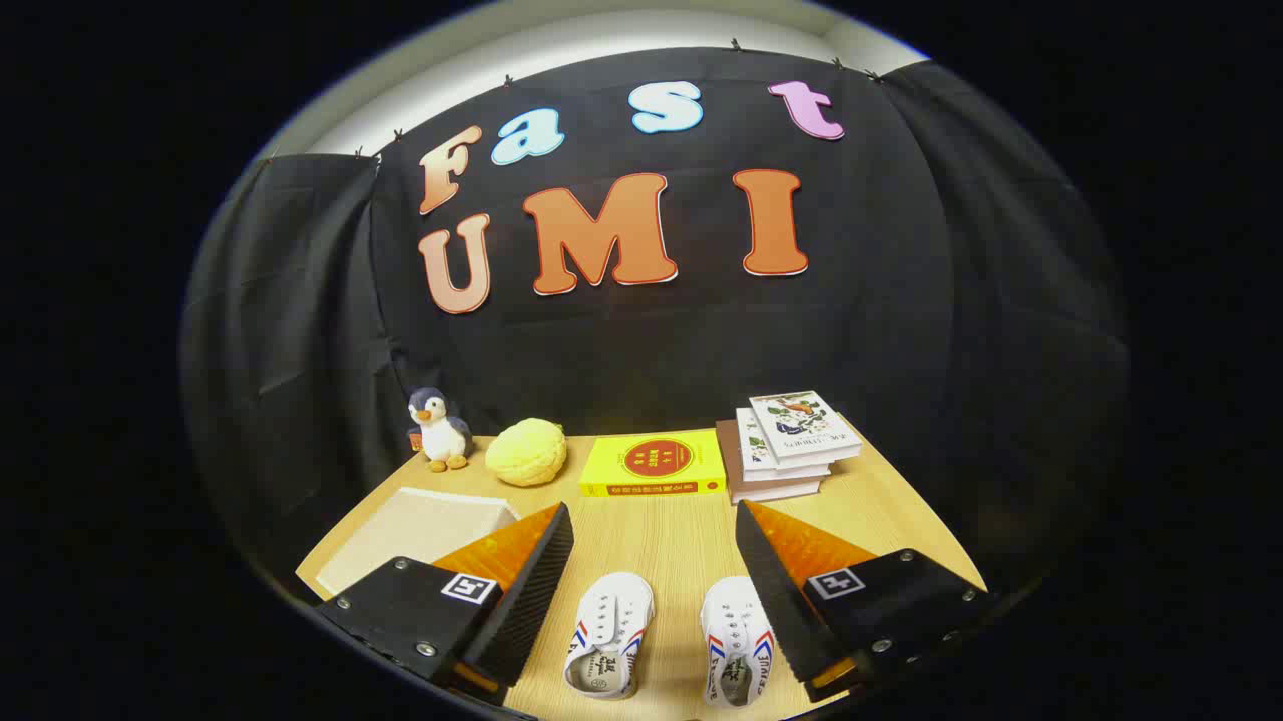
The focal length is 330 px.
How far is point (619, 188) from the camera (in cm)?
67.5
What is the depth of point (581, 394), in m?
0.874
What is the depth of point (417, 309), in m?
0.871
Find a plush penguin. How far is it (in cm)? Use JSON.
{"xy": [447, 437], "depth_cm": 65.7}
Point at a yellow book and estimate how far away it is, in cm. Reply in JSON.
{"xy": [653, 464], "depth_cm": 57.5}
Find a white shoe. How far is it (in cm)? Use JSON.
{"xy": [616, 604], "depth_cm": 27.1}
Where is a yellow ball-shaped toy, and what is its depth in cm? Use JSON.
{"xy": [527, 449], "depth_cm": 57.3}
